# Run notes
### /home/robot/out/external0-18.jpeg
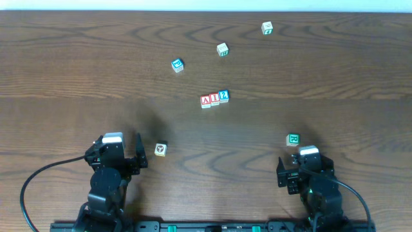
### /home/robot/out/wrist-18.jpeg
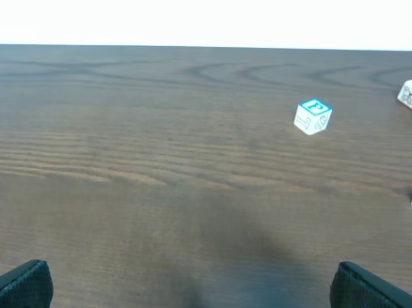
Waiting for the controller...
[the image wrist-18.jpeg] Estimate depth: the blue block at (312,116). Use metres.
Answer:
0.366 m
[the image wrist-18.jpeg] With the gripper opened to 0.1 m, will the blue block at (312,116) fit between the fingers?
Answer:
yes
